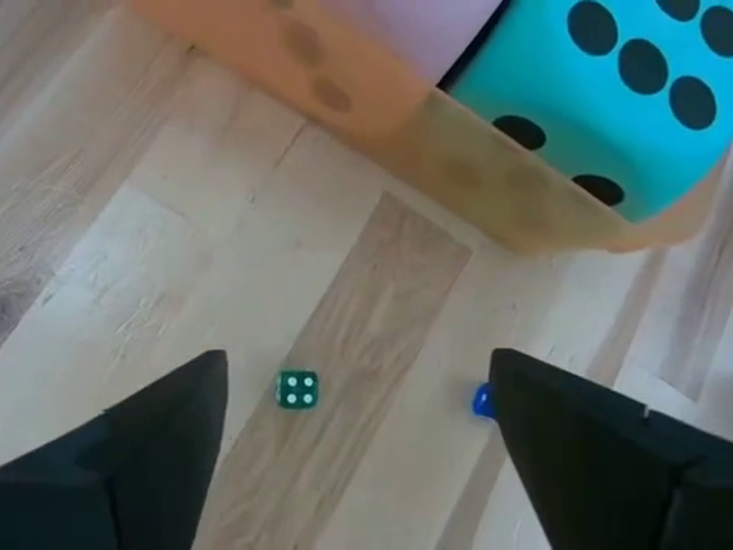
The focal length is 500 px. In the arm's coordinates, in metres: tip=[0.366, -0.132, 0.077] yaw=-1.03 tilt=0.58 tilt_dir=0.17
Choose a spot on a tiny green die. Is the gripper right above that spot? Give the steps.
Tiny green die: at (298, 388)
Going straight down, the gripper lands at: (303, 369)
Offset right in the image ≈ -0.002 m
Offset up in the image ≈ -0.007 m
Image right, in the arm's axes = (cos(yaw), sin(yaw)) = (cos(-1.03), sin(-1.03)) = (0.515, -0.857)
Image up, in the arm's axes = (-sin(yaw), cos(yaw)) = (0.857, 0.515)
Move = offset right * image right + offset up * image up = -0.002 * (0.515, -0.857) + (-0.007) * (0.857, 0.515) = (-0.007, -0.002) m
New position = tip + move = (0.366, -0.132) + (-0.007, -0.002) = (0.359, -0.134) m
Length of the move = sqrt((-0.007)^2 + (-0.002)^2) = 0.007 m
Lined up (within 0.02 m)? 0.007 < 0.02, so yes
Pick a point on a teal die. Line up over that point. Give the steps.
Teal die: at (611, 81)
Going straight down, the gripper lands at: (303, 369)
Offset right in the image ≈ 0.076 m
Offset up in the image ≈ 0.079 m
Image right, in the arm's axes = (cos(yaw), sin(yaw)) = (cos(-1.03), sin(-1.03)) = (0.515, -0.857)
Image up, in the arm's axes = (-sin(yaw), cos(yaw)) = (0.857, 0.515)
Move = offset right * image right + offset up * image up = 0.076 * (0.515, -0.857) + 0.079 * (0.857, 0.515) = (0.107, -0.024) m
New position = tip + move = (0.366, -0.132) + (0.107, -0.024) = (0.473, -0.156) m
Length of the move = sqrt(0.107^2 + (-0.024)^2) = 0.110 m
Lined up to begin with (within 0.02 m)? 0.110 >= 0.02, so no
